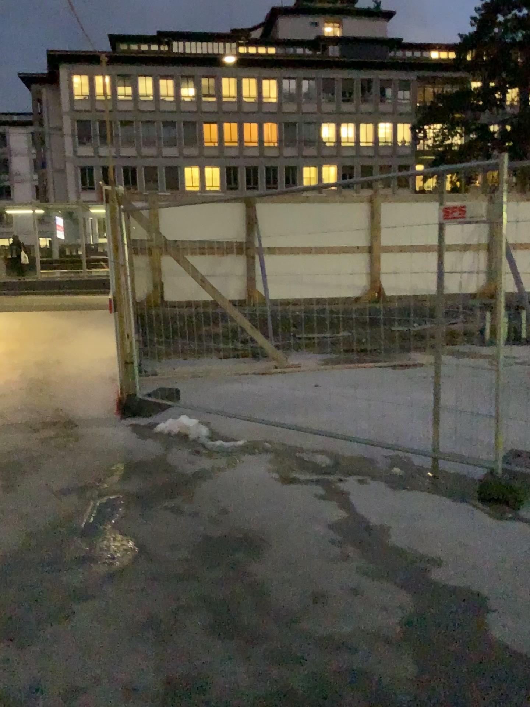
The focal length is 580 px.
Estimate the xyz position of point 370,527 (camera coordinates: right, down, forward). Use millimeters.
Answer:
(571, 978, 3146)

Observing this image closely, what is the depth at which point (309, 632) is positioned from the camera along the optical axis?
2301 millimetres

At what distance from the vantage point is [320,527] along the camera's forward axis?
3168mm

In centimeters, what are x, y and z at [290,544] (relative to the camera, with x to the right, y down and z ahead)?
(13, 102, 300)

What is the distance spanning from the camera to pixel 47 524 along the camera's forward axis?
10.9 ft

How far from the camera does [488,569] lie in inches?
107

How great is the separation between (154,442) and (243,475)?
1042mm

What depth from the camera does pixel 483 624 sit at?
2328 millimetres

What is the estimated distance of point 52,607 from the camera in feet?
8.28

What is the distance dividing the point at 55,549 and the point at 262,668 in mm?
1405

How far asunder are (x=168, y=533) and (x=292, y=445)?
1521 millimetres

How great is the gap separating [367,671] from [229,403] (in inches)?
118

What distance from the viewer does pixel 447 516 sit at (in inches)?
128

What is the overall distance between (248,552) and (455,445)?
5.53 feet

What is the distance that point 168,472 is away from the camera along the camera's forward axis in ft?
13.3

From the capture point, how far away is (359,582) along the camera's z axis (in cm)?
263

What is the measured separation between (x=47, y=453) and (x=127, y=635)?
2.49m

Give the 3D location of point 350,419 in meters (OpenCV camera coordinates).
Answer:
(0.70, 0.59, 4.70)
